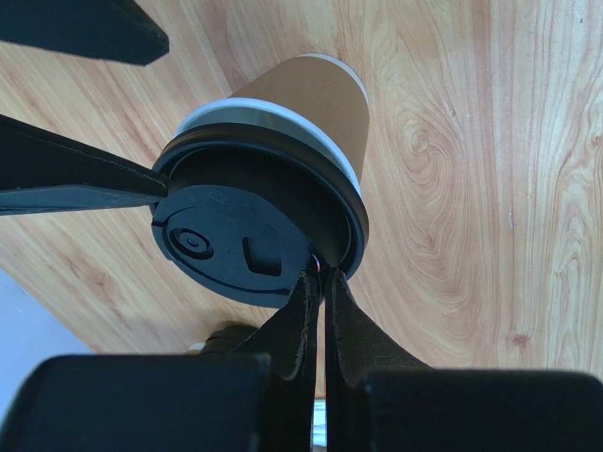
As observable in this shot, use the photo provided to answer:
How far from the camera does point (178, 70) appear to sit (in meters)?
0.260

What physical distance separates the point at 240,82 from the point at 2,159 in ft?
0.629

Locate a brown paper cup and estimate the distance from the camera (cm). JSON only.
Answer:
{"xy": [314, 99], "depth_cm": 16.7}

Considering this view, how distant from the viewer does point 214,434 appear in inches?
1.18

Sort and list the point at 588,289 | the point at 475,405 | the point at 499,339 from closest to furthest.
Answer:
the point at 475,405, the point at 588,289, the point at 499,339

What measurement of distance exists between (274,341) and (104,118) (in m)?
0.282

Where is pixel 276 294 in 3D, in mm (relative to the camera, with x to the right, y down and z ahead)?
(-10, 28, 164)

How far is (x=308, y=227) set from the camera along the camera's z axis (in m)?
0.135

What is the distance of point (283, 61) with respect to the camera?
8.75 inches

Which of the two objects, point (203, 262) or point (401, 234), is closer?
point (203, 262)

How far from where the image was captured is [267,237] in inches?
5.70

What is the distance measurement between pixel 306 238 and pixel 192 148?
0.049 meters

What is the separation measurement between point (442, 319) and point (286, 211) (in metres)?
0.257

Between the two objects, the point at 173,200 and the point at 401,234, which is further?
the point at 401,234

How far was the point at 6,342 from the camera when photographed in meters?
0.530

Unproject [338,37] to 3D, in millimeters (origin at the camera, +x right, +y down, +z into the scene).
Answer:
(20, -100, 216)

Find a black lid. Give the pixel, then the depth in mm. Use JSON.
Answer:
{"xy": [239, 226], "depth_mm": 144}

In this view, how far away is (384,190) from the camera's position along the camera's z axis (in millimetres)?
271

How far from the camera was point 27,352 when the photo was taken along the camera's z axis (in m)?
0.551
